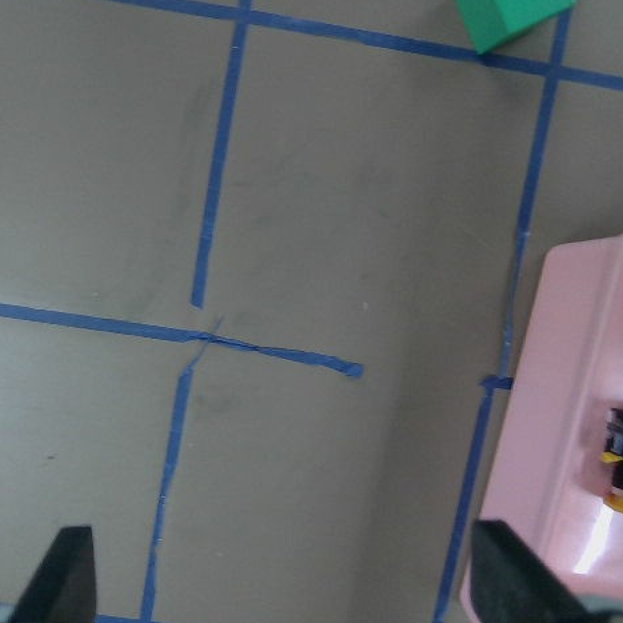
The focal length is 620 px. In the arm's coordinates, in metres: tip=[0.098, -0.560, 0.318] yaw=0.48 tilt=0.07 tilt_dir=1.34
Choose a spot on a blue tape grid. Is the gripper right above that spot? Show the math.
Blue tape grid: at (246, 18)
Going straight down, the gripper lands at: (232, 369)
Error right in the picture ≈ 0.015 m
Error up in the picture ≈ 0.256 m
Picture right, in the arm's axes = (cos(yaw), sin(yaw)) = (cos(0.48), sin(0.48)) = (0.887, 0.462)
Picture up, in the arm's axes = (-sin(yaw), cos(yaw)) = (-0.462, 0.887)
Move = error right * picture right + error up * picture up = 0.015 * (0.887, 0.462) + 0.256 * (-0.462, 0.887) = (-0.105, 0.234) m
Goal = tip + move = (0.098, -0.560) + (-0.105, 0.234) = (-0.007, -0.326) m
Length of the move = sqrt((-0.105)^2 + 0.234^2) = 0.256 m
Lined up (within 0.02 m)? 0.256 >= 0.02, so no
